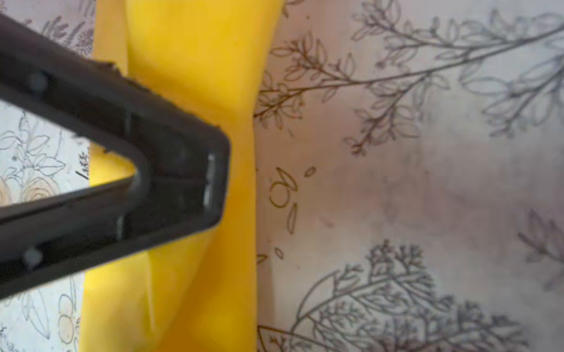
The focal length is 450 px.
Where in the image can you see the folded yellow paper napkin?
(197, 36)

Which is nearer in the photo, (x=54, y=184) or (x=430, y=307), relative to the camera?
(x=430, y=307)

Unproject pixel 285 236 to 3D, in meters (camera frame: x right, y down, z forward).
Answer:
(-0.001, 0.014, 0.122)

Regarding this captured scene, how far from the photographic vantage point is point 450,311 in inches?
4.12

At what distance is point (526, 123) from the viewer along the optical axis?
0.330 feet

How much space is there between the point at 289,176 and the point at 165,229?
0.055 metres

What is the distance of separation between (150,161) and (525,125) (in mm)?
71

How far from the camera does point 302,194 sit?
12.0cm

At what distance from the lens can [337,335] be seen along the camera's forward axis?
0.115m

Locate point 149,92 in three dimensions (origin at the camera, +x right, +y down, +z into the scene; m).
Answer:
(-0.020, -0.012, 0.066)

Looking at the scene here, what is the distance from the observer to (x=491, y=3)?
103mm

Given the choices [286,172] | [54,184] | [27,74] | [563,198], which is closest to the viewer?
[27,74]

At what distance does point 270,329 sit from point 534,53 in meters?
0.078

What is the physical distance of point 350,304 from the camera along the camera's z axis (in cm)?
11.4

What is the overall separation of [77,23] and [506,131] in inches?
5.81

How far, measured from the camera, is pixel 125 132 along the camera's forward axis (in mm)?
65

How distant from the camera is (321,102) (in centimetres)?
11.8

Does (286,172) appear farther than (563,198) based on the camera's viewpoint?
Yes
